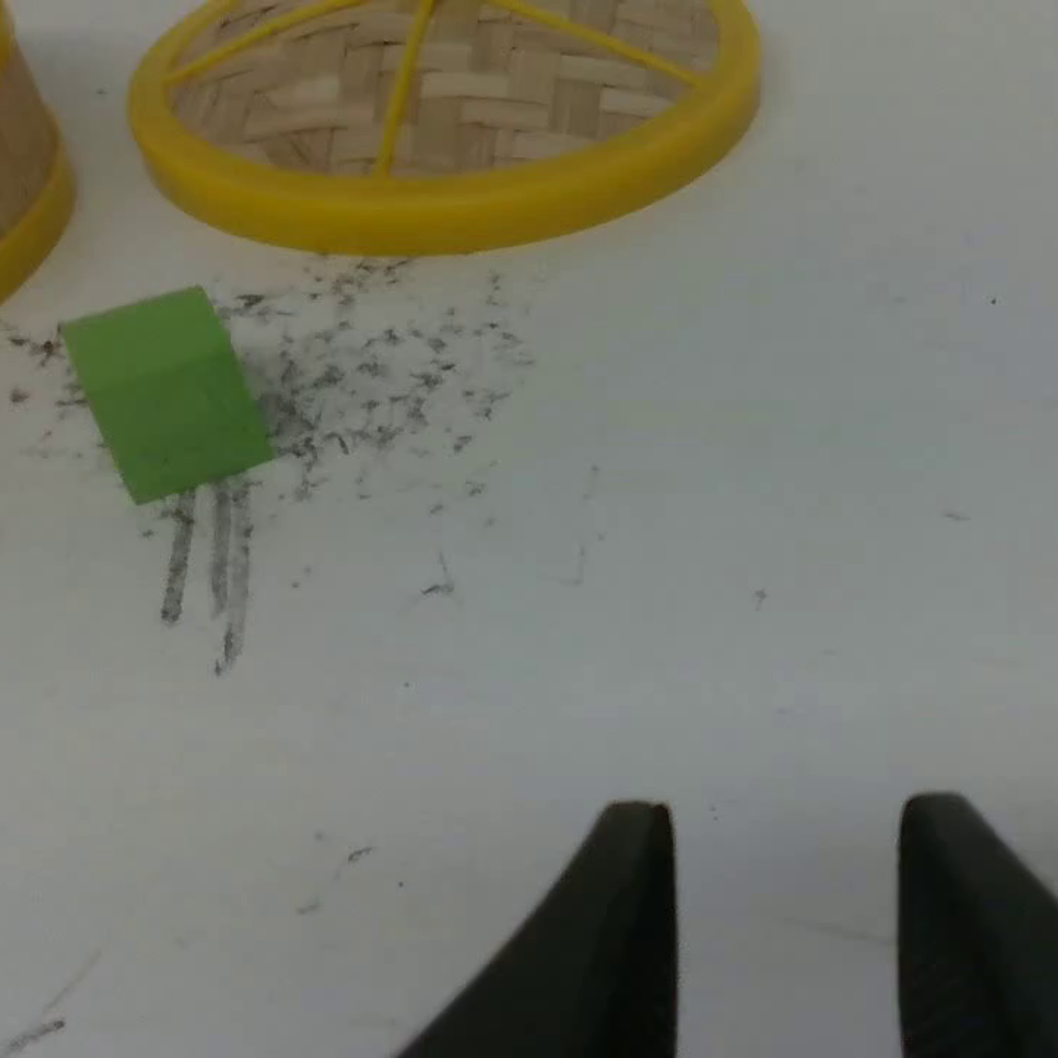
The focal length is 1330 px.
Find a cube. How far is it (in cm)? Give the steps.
Pixel: (163, 391)
Edges: (130, 305), (205, 482)
Size in the image = sqrt((205 - 130)^2 + (482 - 305)^2) = 192 px
Real size ≈ 4.0 cm
Depth = focal length * real size / size in the image = 1330 * 4.0 / 192 = 27.7 cm
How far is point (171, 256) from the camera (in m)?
0.362
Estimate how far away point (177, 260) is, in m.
0.361
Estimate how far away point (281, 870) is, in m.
0.224
